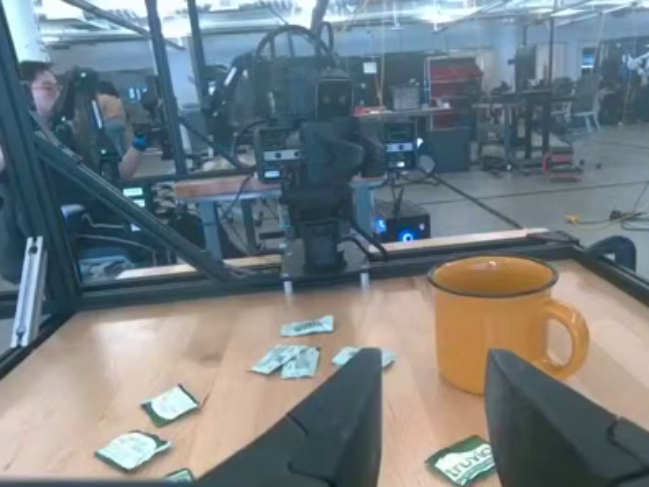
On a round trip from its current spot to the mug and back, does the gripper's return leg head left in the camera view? yes
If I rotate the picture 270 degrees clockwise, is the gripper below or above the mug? below
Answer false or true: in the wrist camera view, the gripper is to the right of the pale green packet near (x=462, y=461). false
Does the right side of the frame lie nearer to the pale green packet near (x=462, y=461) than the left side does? yes
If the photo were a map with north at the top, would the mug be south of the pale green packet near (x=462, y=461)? no
